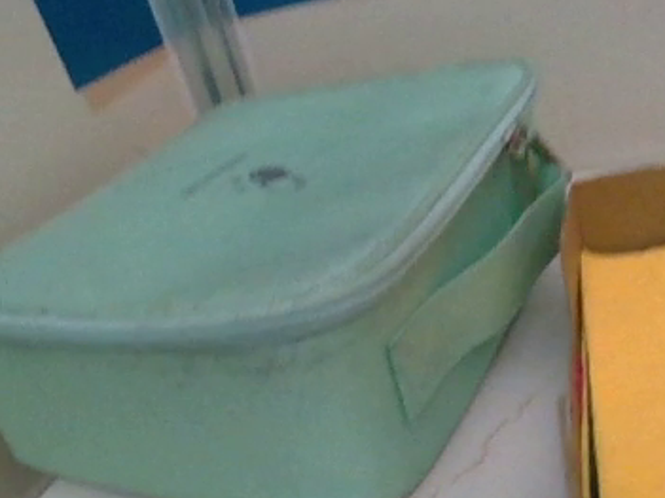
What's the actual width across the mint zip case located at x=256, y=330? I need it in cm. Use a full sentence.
The estimated width of the mint zip case located at x=256, y=330 is 26.3cm.
